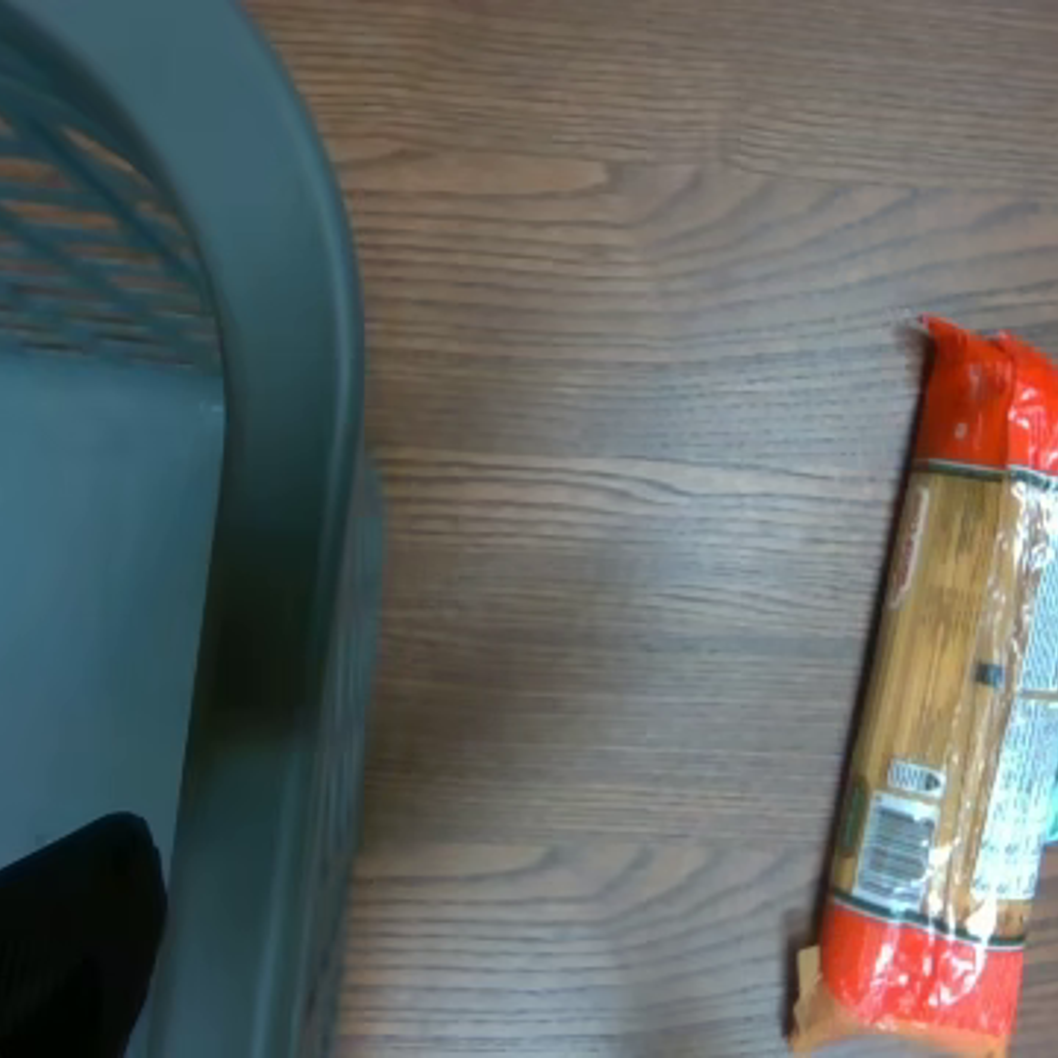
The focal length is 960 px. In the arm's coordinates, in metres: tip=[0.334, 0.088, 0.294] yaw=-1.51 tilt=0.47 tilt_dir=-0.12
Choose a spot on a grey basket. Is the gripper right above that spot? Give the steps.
Grey basket: pixel (42, 489)
Going straight down, the gripper lands at: (579, 616)
Offset right in the image ≈ -0.202 m
Offset up in the image ≈ 0.049 m
Image right, in the arm's axes = (cos(yaw), sin(yaw)) = (cos(-1.51), sin(-1.51)) = (0.061, -0.998)
Image up, in the arm's axes = (-sin(yaw), cos(yaw)) = (0.998, 0.061)
Move = offset right × image right + offset up × image up = -0.202 × (0.061, -0.998) + 0.049 × (0.998, 0.061) = (0.037, 0.205) m
Target = tip + move = (0.334, 0.088) + (0.037, 0.205) = (0.371, 0.293) m
Length of the move = √(0.037² + 0.205²) = 0.208 m
Lined up (within 0.02 m)? 0.208 ≥ 0.02, so no
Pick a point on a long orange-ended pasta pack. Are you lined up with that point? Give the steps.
Long orange-ended pasta pack: pixel (912, 971)
Going straight down, the gripper lands at: (579, 616)
Offset right in the image ≈ 0.133 m
Offset up in the image ≈ -0.138 m
Image right, in the arm's axes = (cos(yaw), sin(yaw)) = (cos(-1.51), sin(-1.51)) = (0.061, -0.998)
Image up, in the arm's axes = (-sin(yaw), cos(yaw)) = (0.998, 0.061)
Move = offset right × image right + offset up × image up = 0.133 × (0.061, -0.998) + (-0.138) × (0.998, 0.061) = (-0.130, -0.141) m
Target = tip + move = (0.334, 0.088) + (-0.130, -0.141) = (0.204, -0.053) m
Length of the move = √((-0.130)² + (-0.141)²) = 0.192 m
Lined up (within 0.02 m)? 0.192 ≥ 0.02, so no
